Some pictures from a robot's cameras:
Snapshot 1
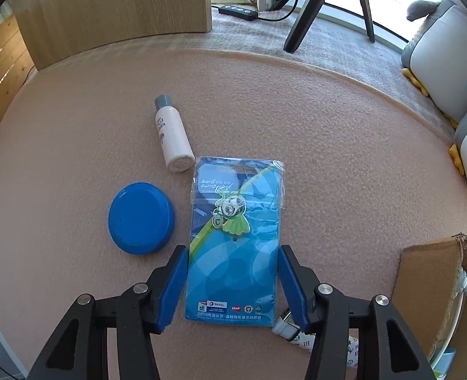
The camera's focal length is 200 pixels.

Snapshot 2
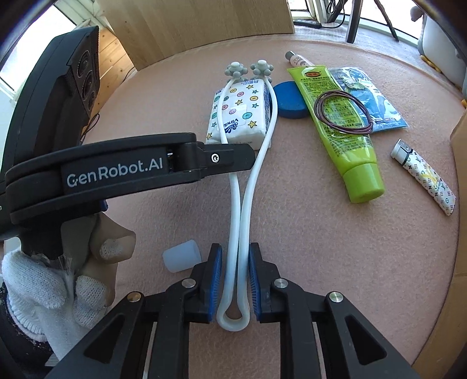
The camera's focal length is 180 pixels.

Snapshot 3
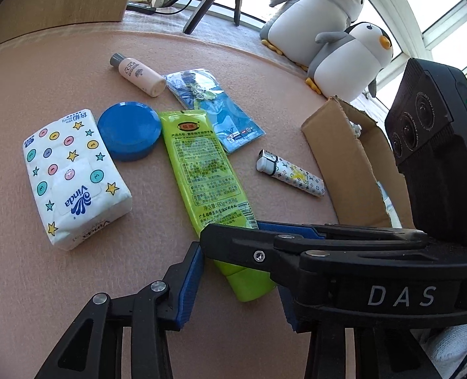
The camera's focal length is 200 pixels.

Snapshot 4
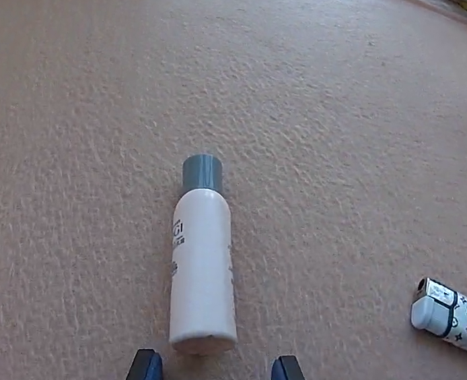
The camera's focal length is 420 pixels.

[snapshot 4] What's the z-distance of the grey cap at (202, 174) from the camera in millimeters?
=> 153
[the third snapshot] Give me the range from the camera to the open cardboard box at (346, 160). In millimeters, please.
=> 193
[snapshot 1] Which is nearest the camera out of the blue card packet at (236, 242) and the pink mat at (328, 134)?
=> blue card packet
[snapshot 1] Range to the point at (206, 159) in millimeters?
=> 133
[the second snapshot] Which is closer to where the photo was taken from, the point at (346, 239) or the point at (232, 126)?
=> point at (346, 239)
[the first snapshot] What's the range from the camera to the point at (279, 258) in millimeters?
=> 109
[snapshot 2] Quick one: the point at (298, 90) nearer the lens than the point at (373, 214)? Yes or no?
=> no
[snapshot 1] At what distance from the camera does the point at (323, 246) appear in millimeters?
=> 122
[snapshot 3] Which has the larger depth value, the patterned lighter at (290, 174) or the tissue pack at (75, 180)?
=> patterned lighter
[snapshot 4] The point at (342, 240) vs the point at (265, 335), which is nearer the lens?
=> point at (265, 335)
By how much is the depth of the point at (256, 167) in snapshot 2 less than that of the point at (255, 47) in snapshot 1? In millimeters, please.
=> 69
